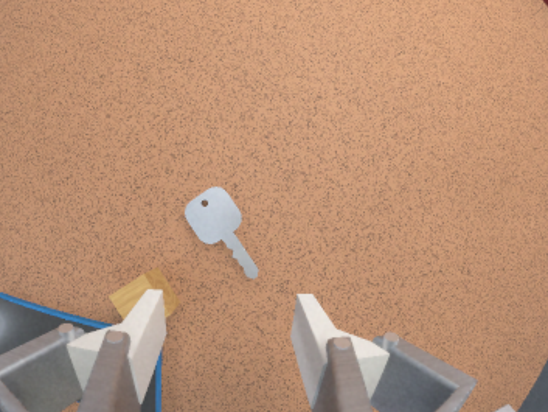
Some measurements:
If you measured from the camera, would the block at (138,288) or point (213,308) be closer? the block at (138,288)
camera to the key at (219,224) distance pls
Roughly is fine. 0.15 m
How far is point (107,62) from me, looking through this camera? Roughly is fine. 0.16 m
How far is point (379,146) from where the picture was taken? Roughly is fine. 0.17 m
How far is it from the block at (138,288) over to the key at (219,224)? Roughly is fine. 0.06 m
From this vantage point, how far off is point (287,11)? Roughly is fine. 0.17 m
